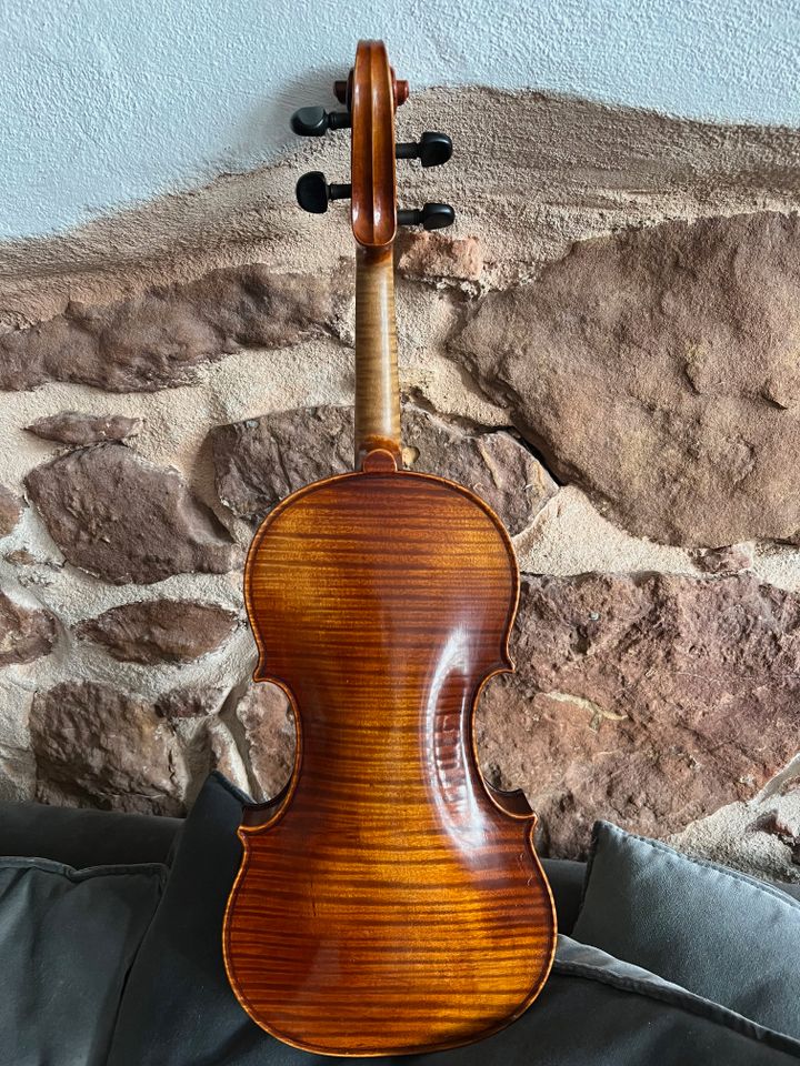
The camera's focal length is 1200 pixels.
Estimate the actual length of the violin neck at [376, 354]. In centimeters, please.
12.9
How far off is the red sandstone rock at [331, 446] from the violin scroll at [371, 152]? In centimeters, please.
23.4
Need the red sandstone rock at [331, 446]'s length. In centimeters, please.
24.4
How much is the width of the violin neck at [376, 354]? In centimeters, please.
2.4
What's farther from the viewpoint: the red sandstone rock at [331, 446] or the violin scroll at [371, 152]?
red sandstone rock
